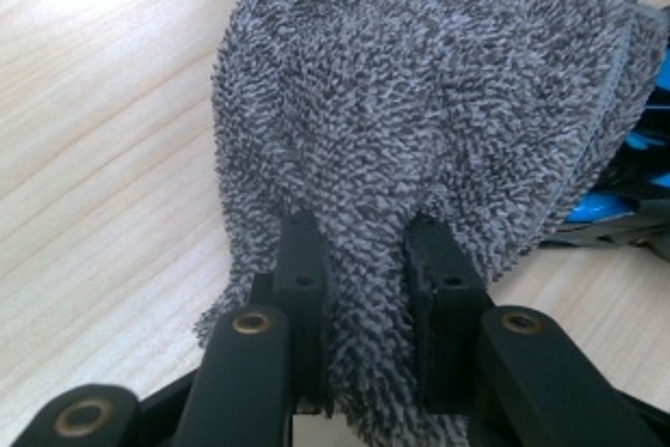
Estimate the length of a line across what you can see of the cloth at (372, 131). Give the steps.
True size ≈ 9.5 cm
Opposite edges: (220, 51), (554, 228)
Size in the image = √((554 − 220)² + (228 − 51)²) = 378 px
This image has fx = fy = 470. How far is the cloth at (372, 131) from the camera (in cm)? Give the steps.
Depth = focal length × true size ÷ size in the image = 470 × 9.5 ÷ 378 = 11.8 cm
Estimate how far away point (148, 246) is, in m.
0.14
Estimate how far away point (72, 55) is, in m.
0.17
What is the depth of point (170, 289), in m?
0.14
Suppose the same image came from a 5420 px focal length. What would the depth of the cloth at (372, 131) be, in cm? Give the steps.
Depth = focal length × true size ÷ size in the image = 5420 × 9.5 ÷ 378 = 136.2 cm
